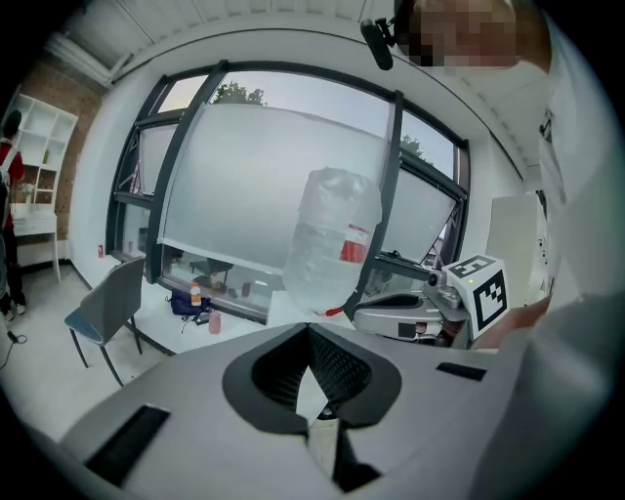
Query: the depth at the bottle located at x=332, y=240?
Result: 0.395 meters
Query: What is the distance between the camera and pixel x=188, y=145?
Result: 0.877 meters
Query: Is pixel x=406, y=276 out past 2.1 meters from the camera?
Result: No
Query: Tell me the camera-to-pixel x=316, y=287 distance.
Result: 0.432 meters
